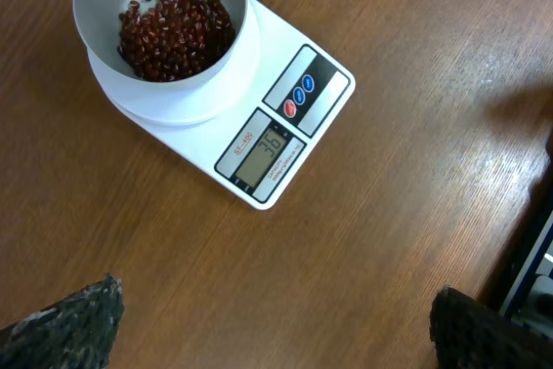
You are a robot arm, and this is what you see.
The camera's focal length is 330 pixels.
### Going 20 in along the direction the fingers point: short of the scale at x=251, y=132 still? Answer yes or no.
No

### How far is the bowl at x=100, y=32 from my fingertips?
9.9 in

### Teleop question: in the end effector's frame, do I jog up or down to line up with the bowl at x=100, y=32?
Up

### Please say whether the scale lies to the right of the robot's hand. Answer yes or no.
No

